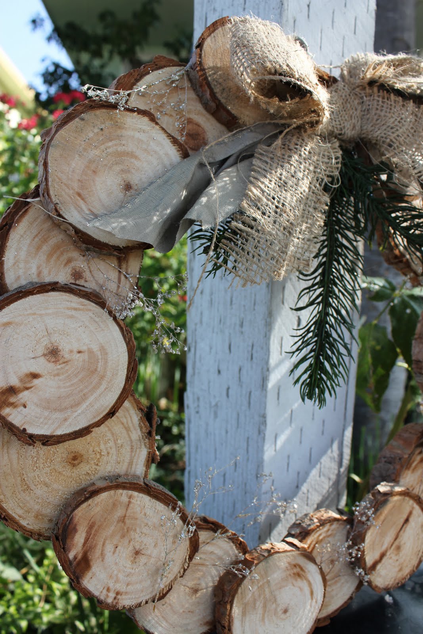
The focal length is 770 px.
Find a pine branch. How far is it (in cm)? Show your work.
Location: (330, 302)
Endpoints: (318, 406), (347, 170)
Size in the image = sqrt((347 - 318)**2 + (406 - 170)**2) = 238 px
Real size ~ 16.4 cm
Distance = focal length * real size / size in the image = 770 * 16.4 / 238 = 53.1 cm
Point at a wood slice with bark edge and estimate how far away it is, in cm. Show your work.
Location: (102, 164)
Endpoints: (54, 215), (150, 112)
Size in the image = sqrt((150 - 54)**2 + (215 - 112)**2) = 141 px
Real size ~ 8.6 cm
Distance = focal length * real size / size in the image = 770 * 8.6 / 141 = 47.0 cm
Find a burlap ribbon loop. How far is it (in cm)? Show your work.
Location: (277, 71)
Endpoints: (231, 20), (320, 122)
Size in the image = sqrt((320 - 231)**2 + (122 - 20)**2) = 135 px
Real size ~ 8.5 cm
Distance = focal length * real size / size in the image = 770 * 8.5 / 135 = 48.5 cm
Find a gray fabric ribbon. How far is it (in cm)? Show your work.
Location: (191, 190)
Endpoints: (117, 236), (281, 127)
Size in the image = sqrt((281 - 117)**2 + (236 - 127)**2) = 197 px
Real size ~ 12.3 cm
Distance = focal length * real size / size in the image = 770 * 12.3 / 197 = 48.1 cm
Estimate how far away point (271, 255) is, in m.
0.49
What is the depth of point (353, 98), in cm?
54.3
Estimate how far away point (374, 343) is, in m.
0.76
